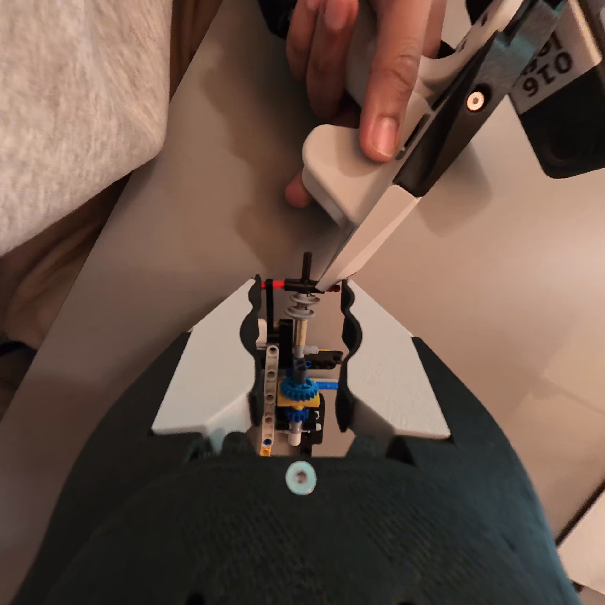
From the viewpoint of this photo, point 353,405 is 7cm away.
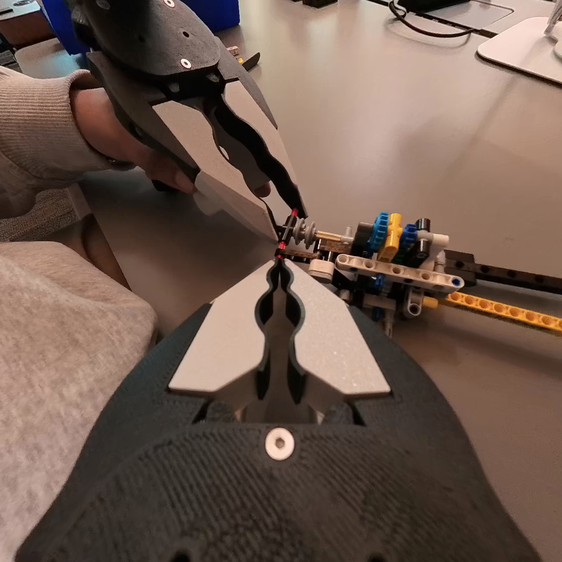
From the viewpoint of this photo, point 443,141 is 25cm away.
